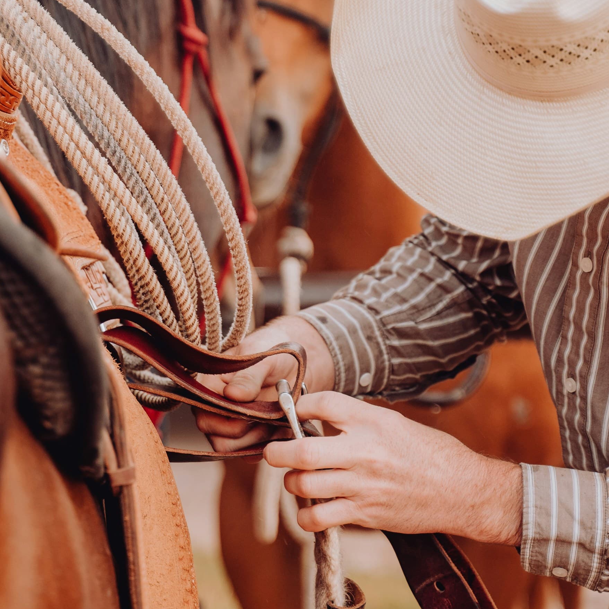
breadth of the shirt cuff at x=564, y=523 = 6.7 cm
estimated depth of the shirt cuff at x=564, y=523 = 84.3 cm
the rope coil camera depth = 90.9 cm
